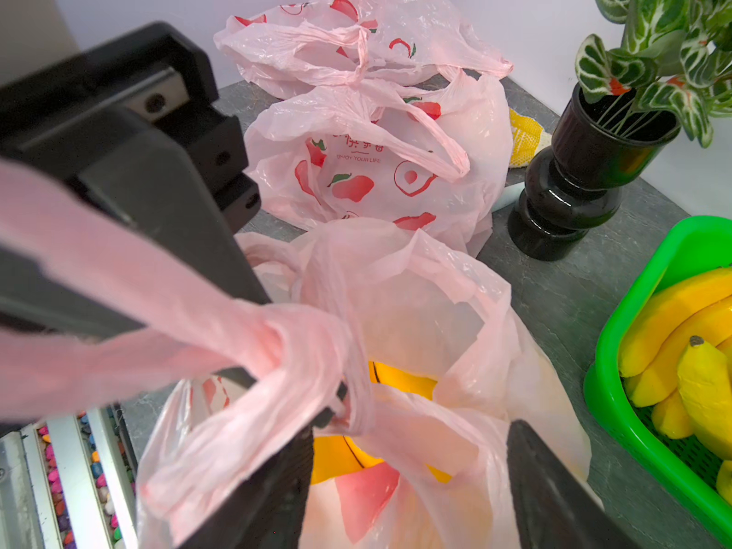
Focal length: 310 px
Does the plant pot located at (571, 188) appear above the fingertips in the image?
yes
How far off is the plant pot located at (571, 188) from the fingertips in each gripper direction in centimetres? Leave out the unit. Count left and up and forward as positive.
-16.5, 1.2, 25.5
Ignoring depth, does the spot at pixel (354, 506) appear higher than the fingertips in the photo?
no
